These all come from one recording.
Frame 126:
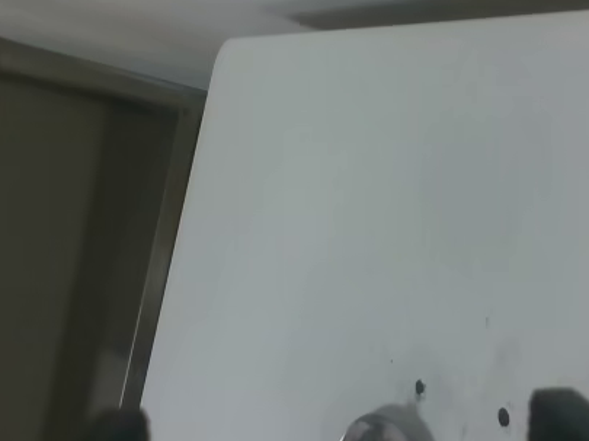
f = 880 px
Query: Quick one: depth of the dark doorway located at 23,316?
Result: 5.3 feet
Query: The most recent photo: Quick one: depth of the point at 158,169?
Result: 5.6 feet
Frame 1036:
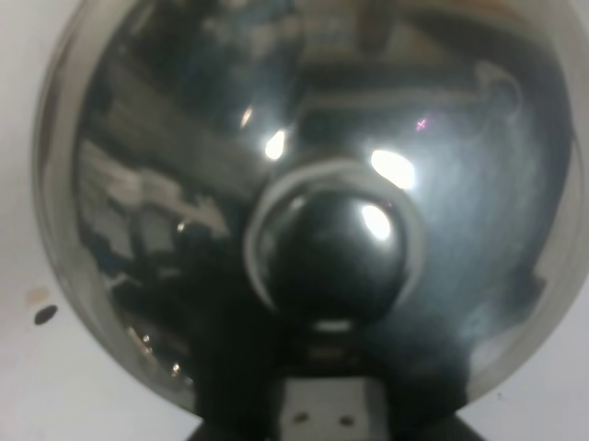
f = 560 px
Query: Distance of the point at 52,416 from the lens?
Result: 1.0 feet
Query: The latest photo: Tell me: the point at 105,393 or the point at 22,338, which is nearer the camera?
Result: The point at 22,338
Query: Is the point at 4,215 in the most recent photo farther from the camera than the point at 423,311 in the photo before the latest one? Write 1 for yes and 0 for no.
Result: 0
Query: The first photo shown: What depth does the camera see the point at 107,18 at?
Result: 3.2 feet
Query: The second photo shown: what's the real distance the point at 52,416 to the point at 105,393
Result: 0.1 feet
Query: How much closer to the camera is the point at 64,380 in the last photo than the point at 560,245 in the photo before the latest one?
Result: 0.4 feet
